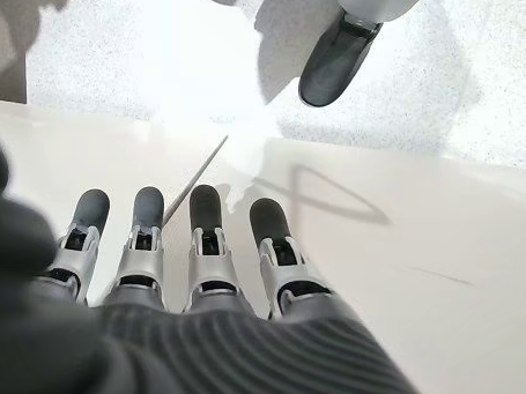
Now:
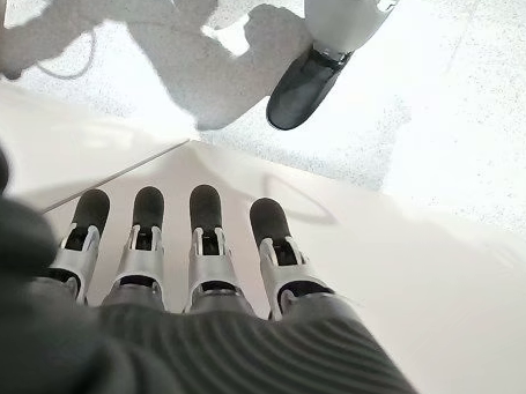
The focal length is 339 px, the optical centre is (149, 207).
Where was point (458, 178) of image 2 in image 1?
[513, 129]
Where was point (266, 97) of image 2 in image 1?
[297, 76]
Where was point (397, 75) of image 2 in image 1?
[433, 31]
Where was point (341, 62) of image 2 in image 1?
[374, 30]
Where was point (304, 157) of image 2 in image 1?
[345, 131]
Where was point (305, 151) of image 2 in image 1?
[346, 125]
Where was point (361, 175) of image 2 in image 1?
[408, 140]
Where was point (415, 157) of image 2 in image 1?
[465, 114]
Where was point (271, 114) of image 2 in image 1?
[304, 93]
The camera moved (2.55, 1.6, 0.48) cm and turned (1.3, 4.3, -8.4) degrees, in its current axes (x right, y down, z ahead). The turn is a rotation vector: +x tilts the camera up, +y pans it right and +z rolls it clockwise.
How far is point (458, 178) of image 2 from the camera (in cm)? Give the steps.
In image 1: (513, 129)
Lens distortion: too large to triangulate
Depth ~ 46.9 cm
